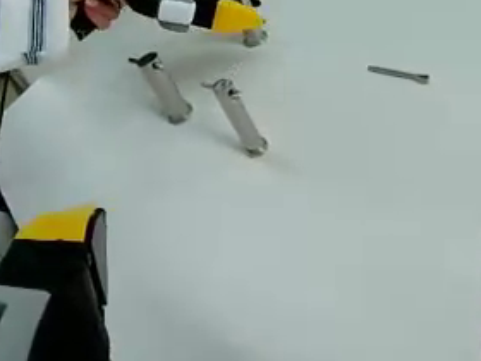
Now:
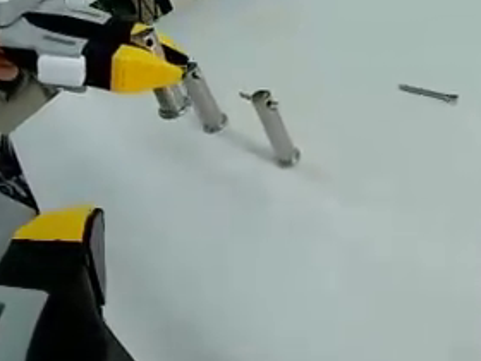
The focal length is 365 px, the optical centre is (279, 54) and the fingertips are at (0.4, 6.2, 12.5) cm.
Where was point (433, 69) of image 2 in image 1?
[403, 49]
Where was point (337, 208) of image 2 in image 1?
[310, 201]
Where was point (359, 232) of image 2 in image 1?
[335, 226]
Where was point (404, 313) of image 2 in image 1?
[390, 310]
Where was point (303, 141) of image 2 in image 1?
[267, 132]
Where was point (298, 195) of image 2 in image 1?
[271, 187]
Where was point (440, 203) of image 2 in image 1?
[417, 193]
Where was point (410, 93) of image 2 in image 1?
[380, 75]
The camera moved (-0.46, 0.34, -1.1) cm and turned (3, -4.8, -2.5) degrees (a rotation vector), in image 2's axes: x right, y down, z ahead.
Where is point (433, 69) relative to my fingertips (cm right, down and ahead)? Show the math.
Same point in image 1: (403, 49)
Lens distortion: too large to triangulate
Estimated depth ≈ 30.2 cm
Right of the camera ≈ 13.6 cm
Down from the camera ≈ 1.3 cm
From the fingertips = (right, down, depth) - fingertips = (13.6, 1.3, 30.2) - (0.4, 6.2, 12.5) = (13.2, -4.9, 17.7) cm
Would closing now pinch that exact spot? no
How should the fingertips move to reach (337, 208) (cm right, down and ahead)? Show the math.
Same point in image 1: (310, 201)
Lens distortion: too large to triangulate
Estimated depth ≈ 21.6 cm
Right of the camera ≈ 3.7 cm
Down from the camera ≈ 9.8 cm
From the fingertips = (right, down, depth) - fingertips = (3.7, 9.8, 21.6) - (0.4, 6.2, 12.5) = (3.3, 3.6, 9.1) cm
Would closing now pinch that exact spot? no
